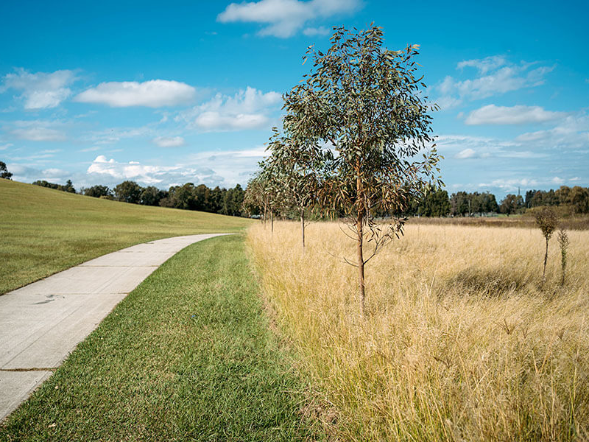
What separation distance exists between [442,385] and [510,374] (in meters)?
0.49

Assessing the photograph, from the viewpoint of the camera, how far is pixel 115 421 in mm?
3195

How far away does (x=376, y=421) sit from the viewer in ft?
9.22

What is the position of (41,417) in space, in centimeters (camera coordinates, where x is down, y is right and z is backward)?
(186, -240, -320)

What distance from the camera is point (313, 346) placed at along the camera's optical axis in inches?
168

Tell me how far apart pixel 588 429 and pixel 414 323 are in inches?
57.0

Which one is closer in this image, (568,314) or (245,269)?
(568,314)

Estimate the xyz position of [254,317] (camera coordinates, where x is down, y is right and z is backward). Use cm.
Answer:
(177, -75, -636)

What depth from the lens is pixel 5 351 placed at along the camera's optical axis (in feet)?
15.1

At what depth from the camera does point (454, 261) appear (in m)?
9.22

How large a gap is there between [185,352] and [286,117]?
3759 mm

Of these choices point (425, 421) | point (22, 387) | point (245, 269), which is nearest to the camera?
point (425, 421)

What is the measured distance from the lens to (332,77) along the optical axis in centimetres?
501

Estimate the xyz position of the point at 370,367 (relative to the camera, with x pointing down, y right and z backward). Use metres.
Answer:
(1.34, 0.70, -3.21)

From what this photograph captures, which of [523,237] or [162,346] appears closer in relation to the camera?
[162,346]

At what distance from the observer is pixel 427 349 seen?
3061 millimetres

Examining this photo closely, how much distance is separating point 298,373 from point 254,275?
19.6ft

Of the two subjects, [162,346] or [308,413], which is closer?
[308,413]

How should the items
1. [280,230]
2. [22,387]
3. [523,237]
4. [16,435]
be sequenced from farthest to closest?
[280,230]
[523,237]
[22,387]
[16,435]

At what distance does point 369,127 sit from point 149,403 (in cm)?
429

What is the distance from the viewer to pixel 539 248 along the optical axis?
11280mm

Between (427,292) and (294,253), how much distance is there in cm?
581

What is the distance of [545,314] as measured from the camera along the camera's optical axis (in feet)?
15.1
